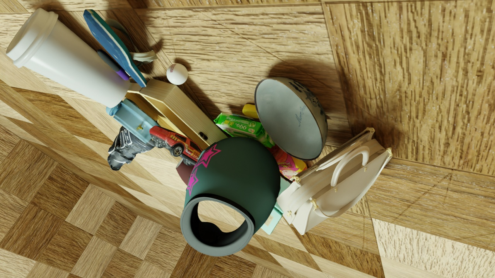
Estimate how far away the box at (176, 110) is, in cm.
84.9
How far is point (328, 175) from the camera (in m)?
0.533
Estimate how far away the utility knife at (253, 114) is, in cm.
65.9
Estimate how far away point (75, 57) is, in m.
0.693
